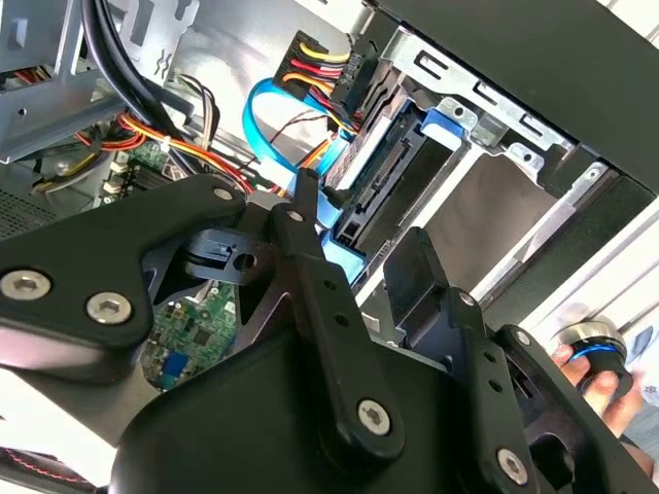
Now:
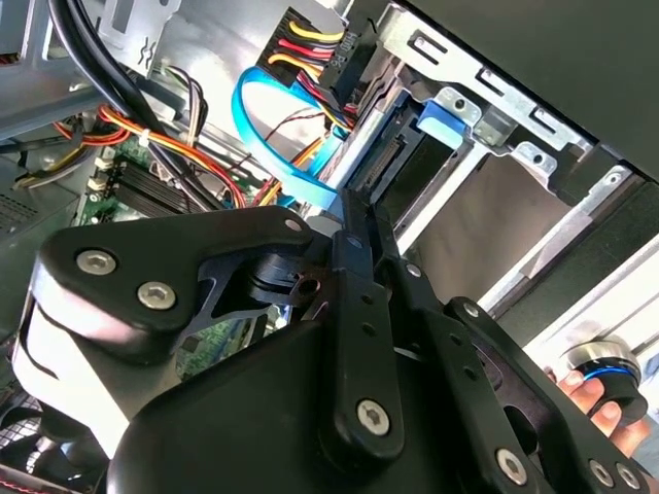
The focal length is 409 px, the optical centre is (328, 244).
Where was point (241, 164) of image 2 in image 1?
[248, 164]
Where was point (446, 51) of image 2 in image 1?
[447, 68]
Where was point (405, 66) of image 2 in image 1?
[407, 77]
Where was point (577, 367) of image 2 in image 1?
[567, 345]
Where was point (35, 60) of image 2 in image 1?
[65, 75]
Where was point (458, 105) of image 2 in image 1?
[457, 112]
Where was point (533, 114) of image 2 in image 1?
[523, 120]
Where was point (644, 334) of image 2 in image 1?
[628, 315]
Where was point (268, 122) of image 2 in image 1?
[274, 125]
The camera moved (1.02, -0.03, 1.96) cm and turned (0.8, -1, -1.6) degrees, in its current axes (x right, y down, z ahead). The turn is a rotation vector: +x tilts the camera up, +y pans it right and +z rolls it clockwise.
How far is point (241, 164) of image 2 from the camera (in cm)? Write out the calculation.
In image 1: (248, 164)
Lens distortion: small
Without the rotation = (248, 164) rotated by (-0.8, 1, 1.6) degrees = (258, 168)
Disparity in x = 258 - 241 = 17 px
Pixels from centre = 258 - 328 = -70 px
Depth = (focal length * move right - pixels from centre * move ahead) / disparity = (409 * 1.02 - (-70) * 1.96) / 17 = (417.18 - (-137.2)) / 17 = 554.38 / 17 = 32.6 cm
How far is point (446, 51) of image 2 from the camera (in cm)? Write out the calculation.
In image 1: (447, 68)
Lens distortion: small
Without the rotation = (447, 68) rotated by (-0.8, 1, 1.6) degrees = (459, 77)
Disparity in y = 77 - 51 = 26 px
Pixels from centre = 77 - 244 = -167 px
Depth = (focal length * move down - pixels from centre * move ahead) / disparity = (409 * (-0.03) - (-167) * 1.96) / 26 = (-12.27 - (-327.32)) / 26 = 315.05 / 26 = 12.1 cm
